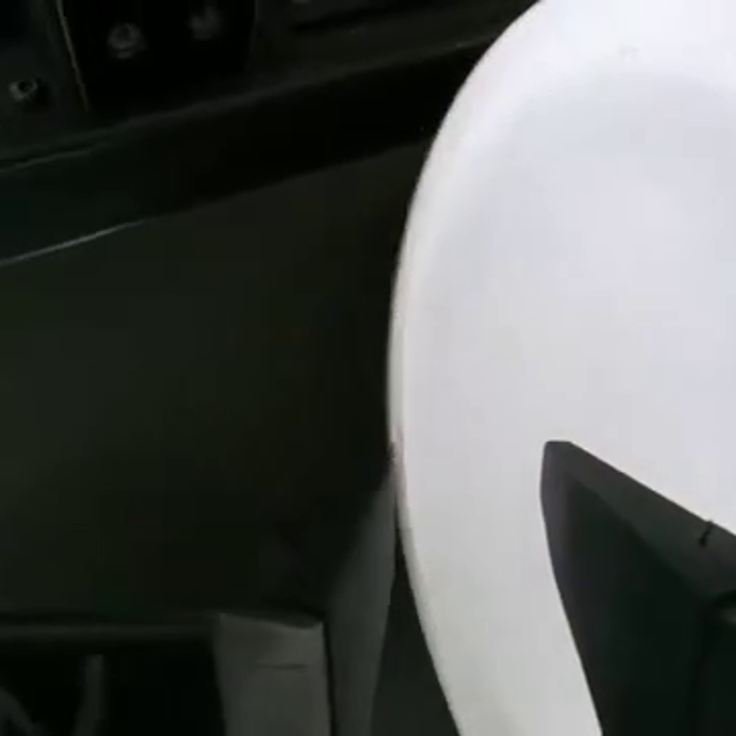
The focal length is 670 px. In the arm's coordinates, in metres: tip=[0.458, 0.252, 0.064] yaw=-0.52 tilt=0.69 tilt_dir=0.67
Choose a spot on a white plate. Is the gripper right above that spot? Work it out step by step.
White plate: pixel (712, 295)
Going straight down, the gripper lands at: (435, 497)
Error right in the picture ≈ 0.080 m
Error up in the picture ≈ 0.055 m
Picture right, in the arm's axes = (cos(yaw), sin(yaw)) = (cos(-0.52), sin(-0.52)) = (0.868, -0.497)
Picture up, in the arm's axes = (-sin(yaw), cos(yaw)) = (0.497, 0.868)
Move = error right × picture right + error up × picture up = 0.080 × (0.868, -0.497) + 0.055 × (0.497, 0.868) = (0.097, 0.008) m
Target = tip + move = (0.458, 0.252) + (0.097, 0.008) = (0.555, 0.260) m
Distance to move = √(0.097² + 0.008²) = 0.097 m
Lined up (within 0.02 m)? 0.097 ≥ 0.02, so no
